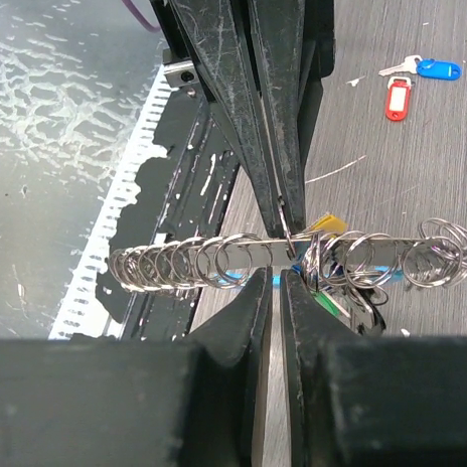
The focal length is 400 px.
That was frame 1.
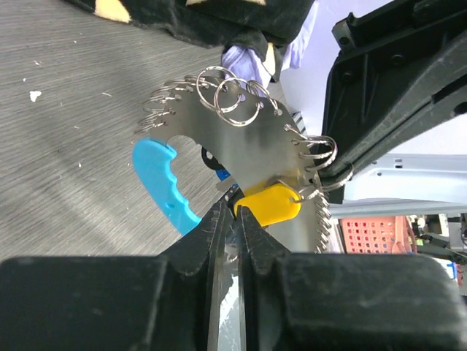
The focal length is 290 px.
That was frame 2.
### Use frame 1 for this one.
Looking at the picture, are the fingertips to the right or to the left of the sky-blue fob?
left

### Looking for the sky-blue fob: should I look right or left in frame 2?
left

